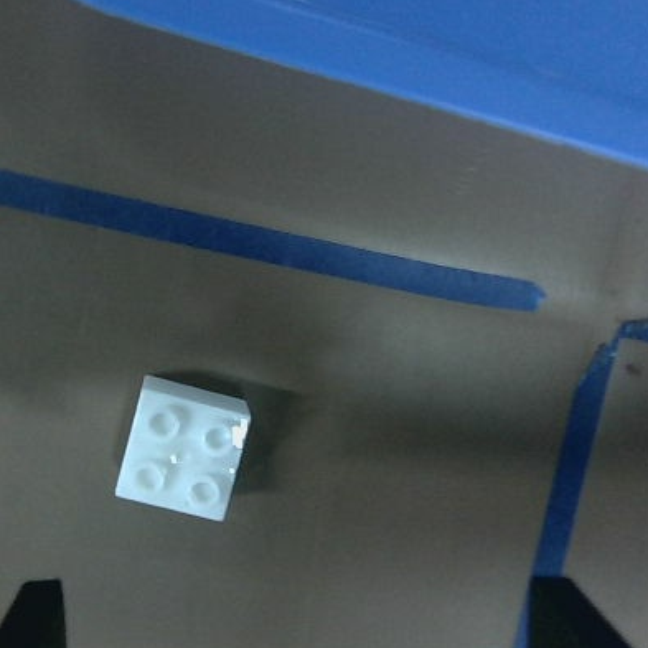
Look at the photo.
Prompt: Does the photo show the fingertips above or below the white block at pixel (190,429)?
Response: below

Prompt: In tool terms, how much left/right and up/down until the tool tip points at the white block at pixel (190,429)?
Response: left: 27mm / up: 19mm

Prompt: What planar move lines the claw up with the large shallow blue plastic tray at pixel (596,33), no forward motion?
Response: right: 93mm / up: 134mm

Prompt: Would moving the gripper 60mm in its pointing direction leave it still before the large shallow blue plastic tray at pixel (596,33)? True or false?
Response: true

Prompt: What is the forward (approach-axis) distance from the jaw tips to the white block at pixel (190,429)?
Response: approximately 58mm

